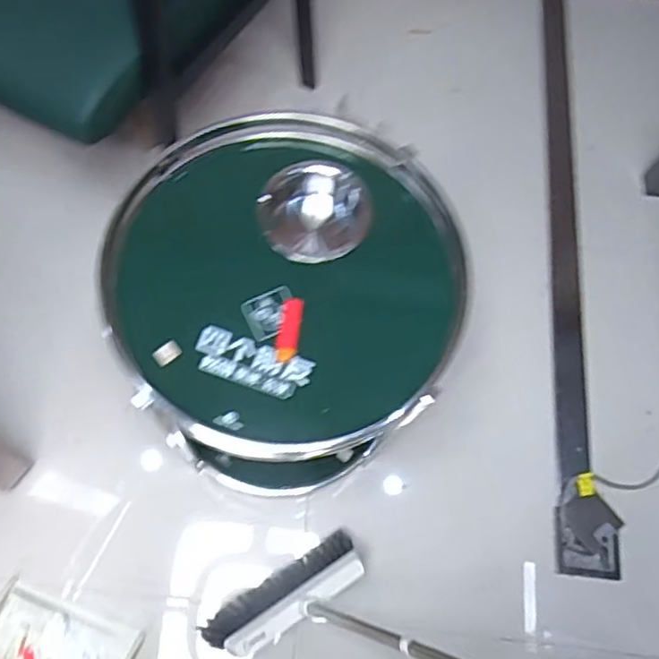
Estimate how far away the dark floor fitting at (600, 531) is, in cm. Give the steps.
Opposite edges: (595, 494), (595, 578)
Real size ≈ 16.1 cm
Apparent size = 578 − 494 = 84 px
Focal length ≈ 640 px
Depth = focal length × real size ÷ apparent size = 640 × 16.1 ÷ 84 = 122.7 cm
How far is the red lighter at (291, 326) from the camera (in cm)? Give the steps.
Opposite edges: (293, 297), (284, 362)
Real size ≈ 8.0 cm
Apparent size = √((293 − 284)² + (362 − 297)²) = 66 px
Depth = focal length × real size ÷ apparent size = 640 × 8.0 ÷ 66 = 77.6 cm
